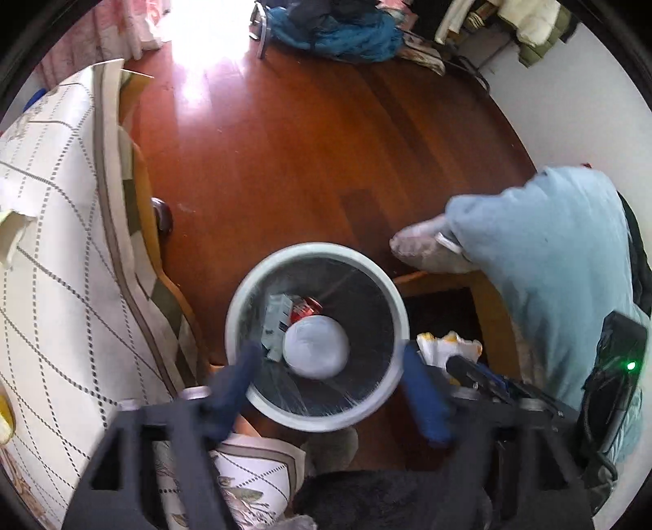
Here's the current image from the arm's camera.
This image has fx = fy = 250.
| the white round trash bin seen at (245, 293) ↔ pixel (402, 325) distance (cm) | 22 |
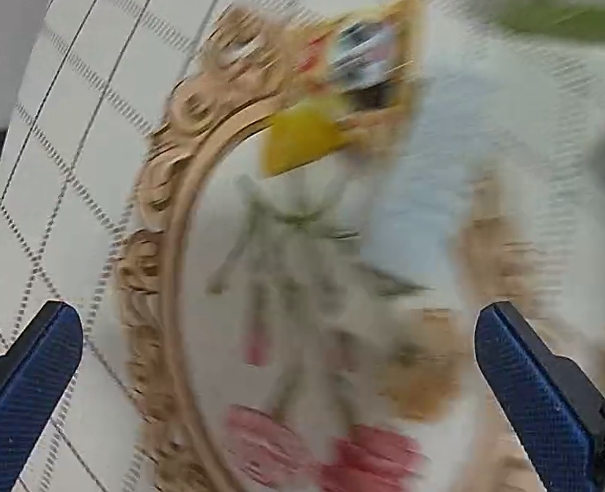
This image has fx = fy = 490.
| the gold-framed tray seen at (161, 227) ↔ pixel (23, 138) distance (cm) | 15 |
